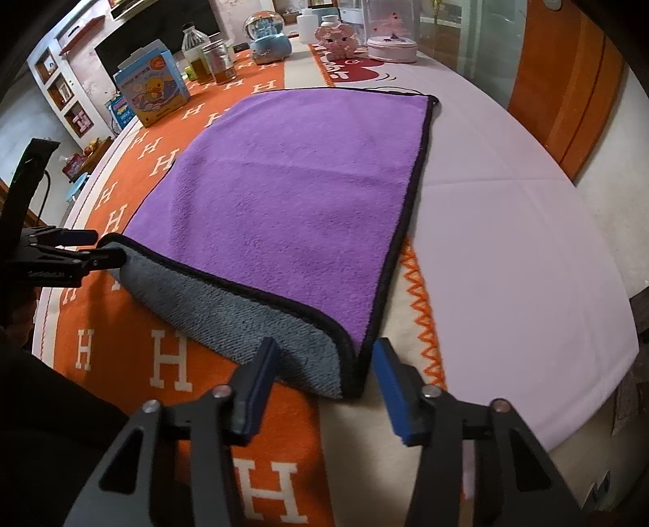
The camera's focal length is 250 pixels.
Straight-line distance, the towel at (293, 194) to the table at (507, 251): 17.0 centimeters.
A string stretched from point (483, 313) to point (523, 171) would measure 17.6 centimeters.
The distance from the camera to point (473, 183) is 17.6 centimeters.
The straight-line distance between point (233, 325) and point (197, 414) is 7.7 centimeters.
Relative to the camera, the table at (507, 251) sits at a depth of 14.6 centimeters.
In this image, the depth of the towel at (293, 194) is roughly 18.6 centimeters.
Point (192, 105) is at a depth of 36.2 centimeters.
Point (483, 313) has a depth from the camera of 13.2 centimeters.
